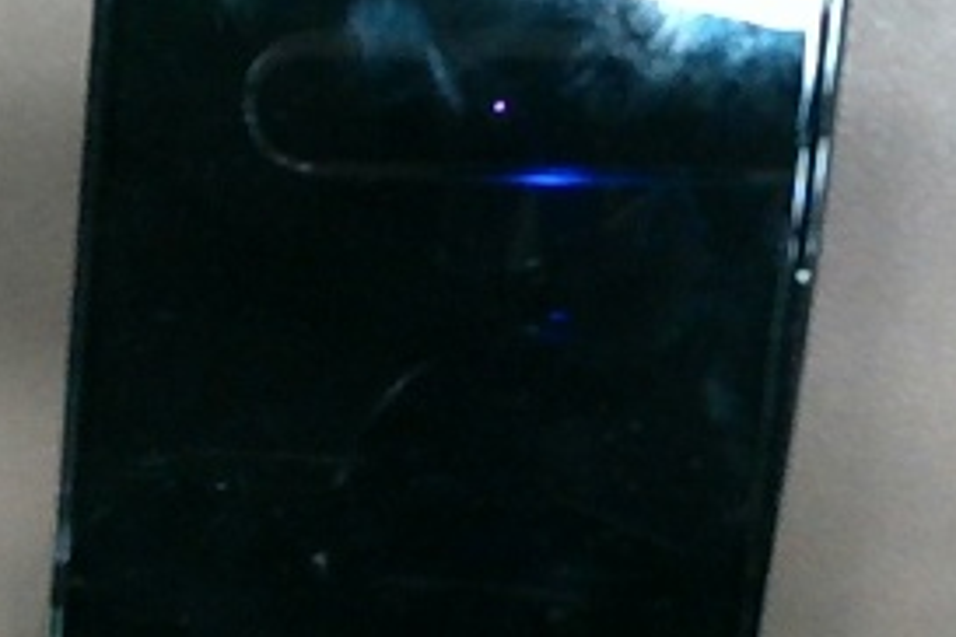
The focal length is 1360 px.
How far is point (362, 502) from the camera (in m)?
0.131
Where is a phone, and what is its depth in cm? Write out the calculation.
Position in the image: (470, 54)
Endpoints: (70, 396), (786, 446)
Size in pixels = √((786 - 70)² + (446 - 396)²) = 718 px
True size ≈ 6.9 cm
Distance from the camera = focal length × true size / size in pixels = 1360 × 6.9 / 718 = 13.1 cm
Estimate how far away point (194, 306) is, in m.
0.130
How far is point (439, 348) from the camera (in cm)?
12.9
